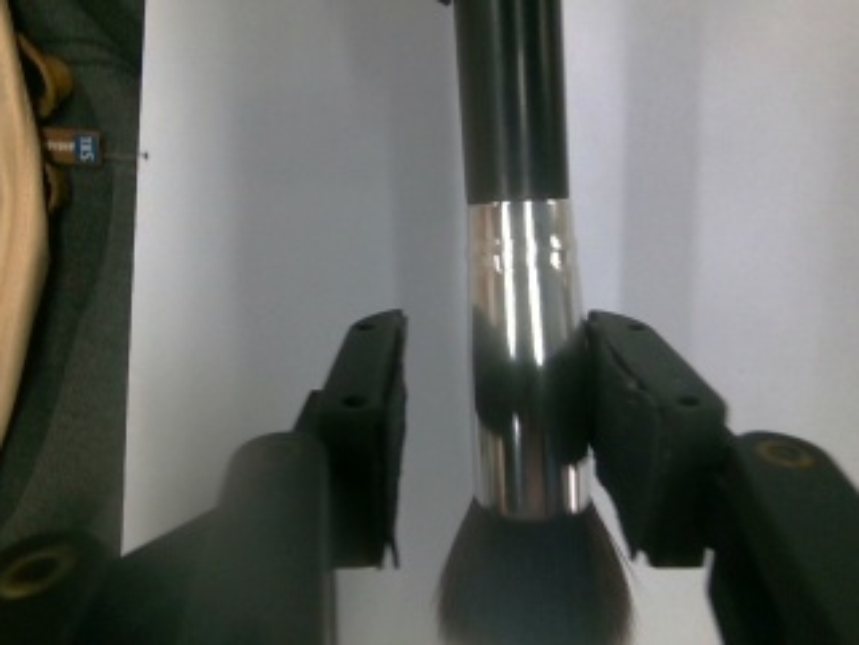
Report the depth value at the silver ferrule seen at (527, 334). Answer in cm.
Answer: 9.1 cm.
how long the silver ferrule seen at (527, 334) is in cm?
Answer: 4.9 cm.
Determine the physical width of the silver ferrule seen at (527, 334). Answer in cm.
Answer: 1.8 cm.
